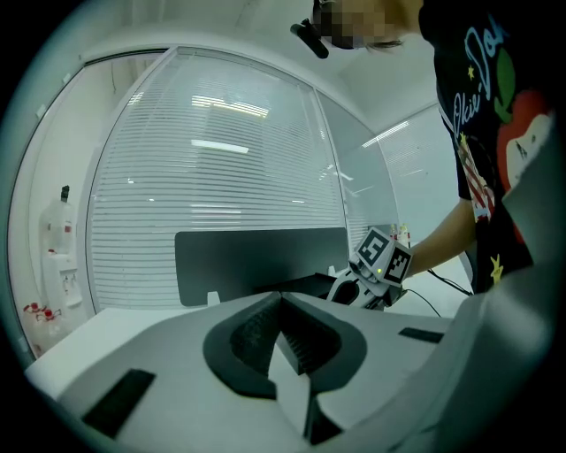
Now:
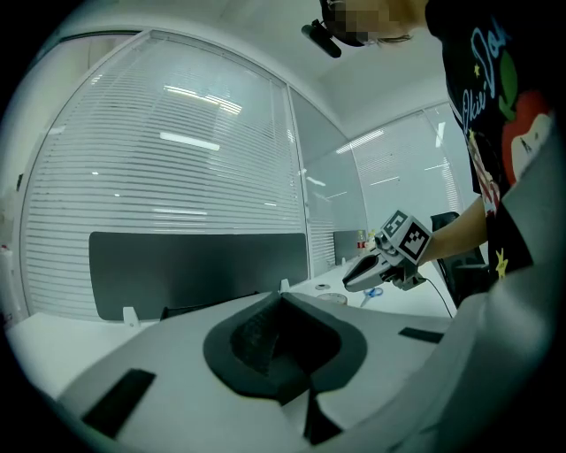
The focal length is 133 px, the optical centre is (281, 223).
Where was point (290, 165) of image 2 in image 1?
[328, 166]
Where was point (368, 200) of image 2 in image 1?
[397, 193]
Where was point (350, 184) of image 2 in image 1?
[380, 178]
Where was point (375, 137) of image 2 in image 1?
[400, 129]
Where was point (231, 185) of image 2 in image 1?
[285, 188]
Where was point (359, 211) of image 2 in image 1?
[389, 204]
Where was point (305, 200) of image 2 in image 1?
[343, 197]
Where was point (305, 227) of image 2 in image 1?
[344, 222]
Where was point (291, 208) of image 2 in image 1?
[332, 205]
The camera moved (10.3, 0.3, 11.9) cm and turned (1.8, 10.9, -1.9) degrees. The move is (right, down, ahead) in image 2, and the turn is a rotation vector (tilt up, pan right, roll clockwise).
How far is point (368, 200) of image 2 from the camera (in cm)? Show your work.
In image 1: (397, 193)
Lens distortion: too large to triangulate
Depth ~ 154.3 cm
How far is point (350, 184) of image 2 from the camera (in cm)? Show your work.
In image 1: (380, 178)
Lens distortion: too large to triangulate
Depth ~ 132.7 cm
